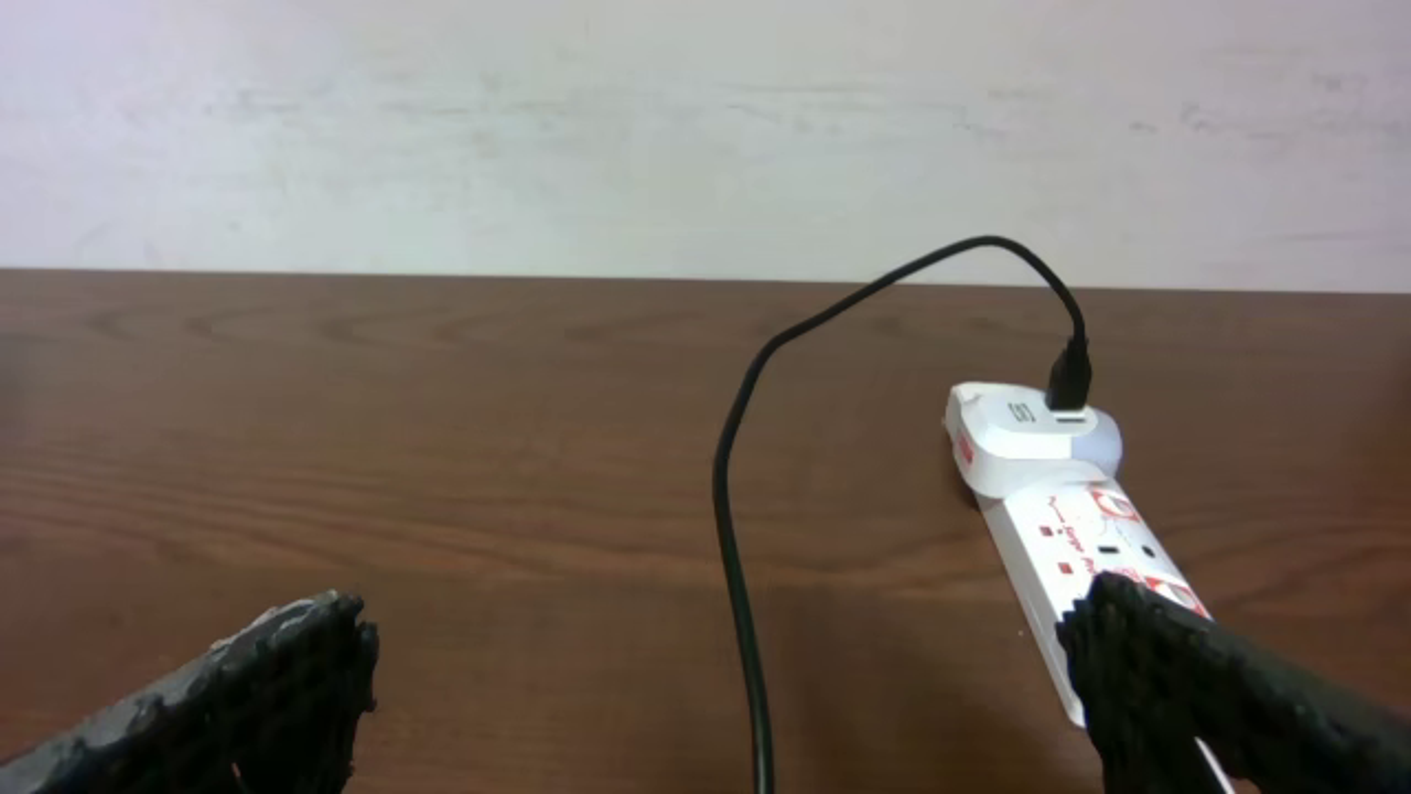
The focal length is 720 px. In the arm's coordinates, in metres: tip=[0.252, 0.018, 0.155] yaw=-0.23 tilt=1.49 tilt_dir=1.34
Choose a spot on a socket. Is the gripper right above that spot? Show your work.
Socket: pixel (1081, 519)
Spot straight below the gripper: below the image
Error right in the image ≈ 0.162 m
Error up in the image ≈ 0.180 m
Image right, in the arm's axes = (cos(yaw), sin(yaw)) = (cos(-0.23), sin(-0.23)) = (0.974, -0.228)
Image up, in the arm's axes = (-sin(yaw), cos(yaw)) = (0.228, 0.974)
Move = error right × image right + error up × image up = 0.162 × (0.974, -0.228) + 0.180 × (0.228, 0.974) = (0.199, 0.138) m
Goal = tip + move = (0.252, 0.018) + (0.199, 0.138) = (0.451, 0.156) m
Length of the move = √(0.199² + 0.138²) = 0.242 m
Lined up (within 0.02 m)? 0.242 ≥ 0.02, so no
